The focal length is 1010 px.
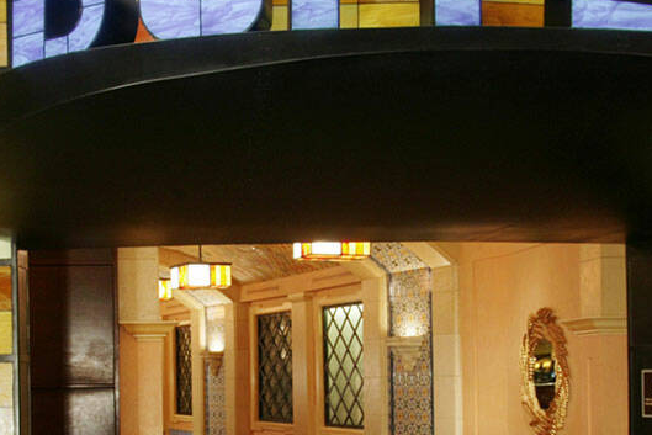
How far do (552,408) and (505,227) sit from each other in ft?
12.2

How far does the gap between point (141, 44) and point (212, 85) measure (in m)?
0.19

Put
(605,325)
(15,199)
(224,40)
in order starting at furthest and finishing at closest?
(605,325), (15,199), (224,40)

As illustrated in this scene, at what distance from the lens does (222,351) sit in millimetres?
14793

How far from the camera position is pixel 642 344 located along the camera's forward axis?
442cm

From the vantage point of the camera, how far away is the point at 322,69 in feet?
7.77

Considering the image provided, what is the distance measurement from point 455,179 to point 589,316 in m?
3.77

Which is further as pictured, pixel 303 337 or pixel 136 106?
pixel 303 337

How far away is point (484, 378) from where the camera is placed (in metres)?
9.09

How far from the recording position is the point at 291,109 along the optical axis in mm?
2602

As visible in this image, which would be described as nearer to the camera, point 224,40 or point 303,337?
point 224,40

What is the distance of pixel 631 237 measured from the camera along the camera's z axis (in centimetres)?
446

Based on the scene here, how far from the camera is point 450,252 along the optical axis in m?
9.50

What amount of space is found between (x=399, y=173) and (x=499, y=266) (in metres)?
5.82

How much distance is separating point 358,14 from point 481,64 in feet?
5.74

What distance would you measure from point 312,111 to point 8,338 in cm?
222

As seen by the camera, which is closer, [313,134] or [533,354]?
[313,134]

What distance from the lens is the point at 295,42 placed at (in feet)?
7.68

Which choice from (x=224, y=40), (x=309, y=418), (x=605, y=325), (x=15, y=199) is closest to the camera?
(x=224, y=40)

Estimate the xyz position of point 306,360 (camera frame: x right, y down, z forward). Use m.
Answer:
(-0.24, 1.77, 12.36)

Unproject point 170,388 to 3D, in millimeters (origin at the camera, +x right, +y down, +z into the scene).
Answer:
(-2574, 2858, 16760)

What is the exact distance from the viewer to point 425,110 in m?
2.61

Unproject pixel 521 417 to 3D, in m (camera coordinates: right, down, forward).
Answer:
(1.65, 1.68, 8.31)
